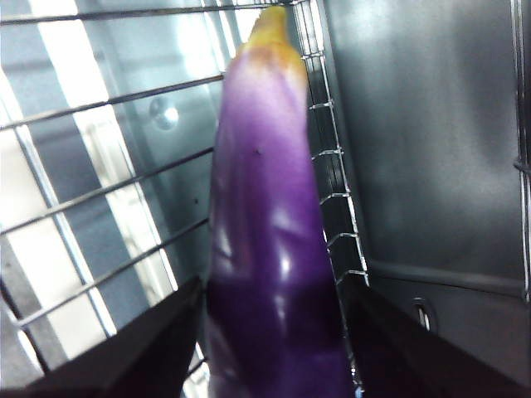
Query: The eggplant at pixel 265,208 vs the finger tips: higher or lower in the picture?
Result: higher
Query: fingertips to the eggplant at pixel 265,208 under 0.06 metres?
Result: yes
